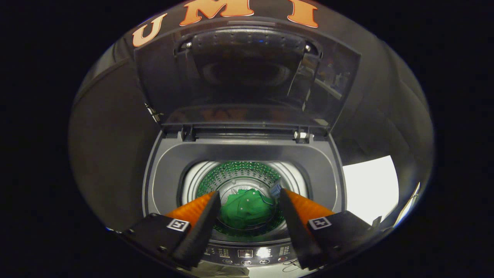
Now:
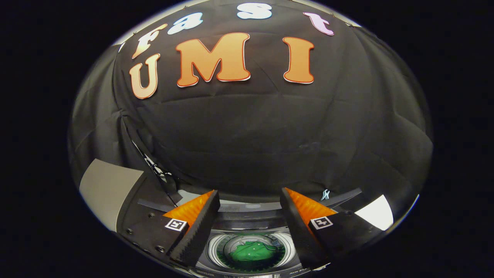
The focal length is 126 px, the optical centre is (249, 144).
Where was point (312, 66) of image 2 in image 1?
[315, 17]
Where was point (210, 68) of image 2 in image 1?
[214, 9]
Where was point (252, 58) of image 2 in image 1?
[257, 3]
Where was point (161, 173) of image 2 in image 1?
[153, 117]
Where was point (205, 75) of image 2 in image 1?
[209, 14]
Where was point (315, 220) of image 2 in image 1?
on the gripper
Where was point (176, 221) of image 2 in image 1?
on the gripper
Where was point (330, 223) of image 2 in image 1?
on the gripper
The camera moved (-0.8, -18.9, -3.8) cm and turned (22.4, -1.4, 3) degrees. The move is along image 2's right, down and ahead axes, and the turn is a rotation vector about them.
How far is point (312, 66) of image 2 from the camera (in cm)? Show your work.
Same point in image 1: (315, 17)
Lens distortion: too large to triangulate
Depth ~ 46.0 cm
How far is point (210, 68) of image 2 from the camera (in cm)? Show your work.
Same point in image 1: (214, 9)
Lens distortion: too large to triangulate
Depth ~ 48.3 cm
